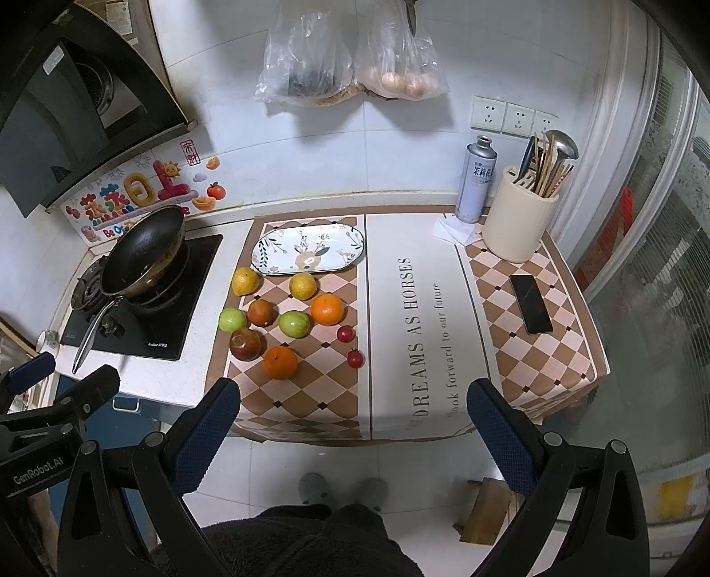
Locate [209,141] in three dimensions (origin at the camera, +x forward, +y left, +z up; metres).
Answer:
(0.555, 0.377, 0.417)

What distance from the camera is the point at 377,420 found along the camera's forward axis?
0.448m

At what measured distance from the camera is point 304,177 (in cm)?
68.2

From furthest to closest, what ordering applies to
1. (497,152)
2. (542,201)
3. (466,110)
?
1. (497,152)
2. (466,110)
3. (542,201)

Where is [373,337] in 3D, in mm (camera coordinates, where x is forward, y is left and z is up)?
(525, -39, -69)

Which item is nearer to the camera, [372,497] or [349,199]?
[349,199]

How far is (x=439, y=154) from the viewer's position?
615mm

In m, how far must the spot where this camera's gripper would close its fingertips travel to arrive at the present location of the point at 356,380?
0.364

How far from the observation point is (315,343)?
526 mm

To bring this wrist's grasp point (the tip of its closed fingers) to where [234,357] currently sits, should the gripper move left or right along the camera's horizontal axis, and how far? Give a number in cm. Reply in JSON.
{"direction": "left", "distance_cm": 24.6}

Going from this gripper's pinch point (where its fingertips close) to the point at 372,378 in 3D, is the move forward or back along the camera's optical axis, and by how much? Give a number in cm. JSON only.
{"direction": "forward", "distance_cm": 34.9}

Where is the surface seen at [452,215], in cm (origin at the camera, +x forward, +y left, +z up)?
(71.4, -28.1, 24.2)

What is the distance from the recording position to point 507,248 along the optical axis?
1.905 ft

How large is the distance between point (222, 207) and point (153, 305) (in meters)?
0.362

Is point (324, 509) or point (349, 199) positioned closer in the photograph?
point (349, 199)

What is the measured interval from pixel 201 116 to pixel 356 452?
1316 mm

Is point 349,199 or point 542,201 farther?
point 349,199

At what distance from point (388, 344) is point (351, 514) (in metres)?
0.495

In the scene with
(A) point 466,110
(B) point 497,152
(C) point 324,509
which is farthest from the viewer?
(C) point 324,509

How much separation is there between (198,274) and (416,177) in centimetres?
64.6

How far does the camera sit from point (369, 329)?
0.534 meters

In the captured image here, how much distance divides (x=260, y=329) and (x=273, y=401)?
0.160m

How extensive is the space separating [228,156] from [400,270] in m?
0.540

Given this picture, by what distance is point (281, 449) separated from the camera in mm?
1086

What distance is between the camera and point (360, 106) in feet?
1.691

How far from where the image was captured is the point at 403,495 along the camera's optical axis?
0.936 meters

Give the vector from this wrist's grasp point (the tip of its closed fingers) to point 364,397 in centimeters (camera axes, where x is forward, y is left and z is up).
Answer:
(33.0, -1.7, -13.1)
